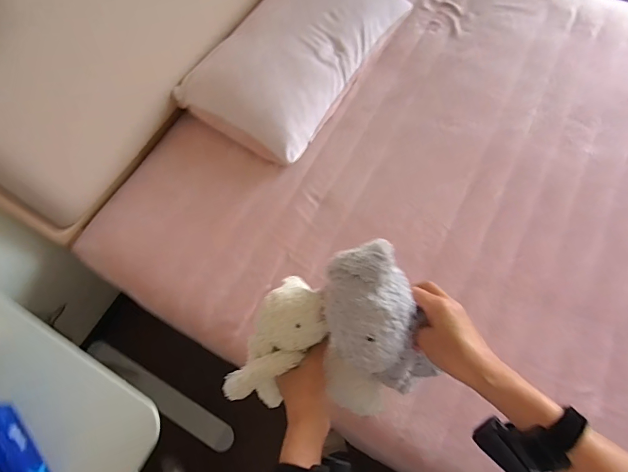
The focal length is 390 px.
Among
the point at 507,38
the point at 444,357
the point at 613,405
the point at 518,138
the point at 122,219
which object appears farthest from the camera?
the point at 507,38

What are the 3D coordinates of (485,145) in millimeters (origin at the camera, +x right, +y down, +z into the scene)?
(455, -243, 1093)

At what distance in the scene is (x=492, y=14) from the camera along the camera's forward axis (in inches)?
51.16

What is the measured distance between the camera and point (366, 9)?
1.188 meters

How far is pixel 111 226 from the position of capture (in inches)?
37.99

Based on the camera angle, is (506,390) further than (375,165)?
No

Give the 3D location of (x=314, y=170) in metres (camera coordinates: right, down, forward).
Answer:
(-0.004, -0.176, 1.053)

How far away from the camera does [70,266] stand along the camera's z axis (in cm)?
112.1

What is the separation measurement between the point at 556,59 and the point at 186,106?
42.16 inches

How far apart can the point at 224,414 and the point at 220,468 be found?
0.154m

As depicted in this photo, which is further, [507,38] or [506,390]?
[507,38]

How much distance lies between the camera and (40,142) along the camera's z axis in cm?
82.1

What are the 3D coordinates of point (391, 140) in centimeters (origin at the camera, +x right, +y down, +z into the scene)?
(20.9, -26.6, 110.5)

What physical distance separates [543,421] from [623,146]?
100.9 centimetres

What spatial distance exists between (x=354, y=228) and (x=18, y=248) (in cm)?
88.3

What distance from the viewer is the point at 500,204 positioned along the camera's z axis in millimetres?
1028

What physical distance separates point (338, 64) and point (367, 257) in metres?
0.853

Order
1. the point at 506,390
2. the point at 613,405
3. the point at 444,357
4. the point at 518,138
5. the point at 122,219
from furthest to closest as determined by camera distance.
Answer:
the point at 518,138 > the point at 122,219 > the point at 613,405 > the point at 444,357 > the point at 506,390

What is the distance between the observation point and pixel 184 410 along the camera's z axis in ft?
4.061

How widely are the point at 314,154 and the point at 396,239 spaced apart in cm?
32.4

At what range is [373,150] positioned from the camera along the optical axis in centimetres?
108.4

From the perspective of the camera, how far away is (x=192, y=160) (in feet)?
3.594
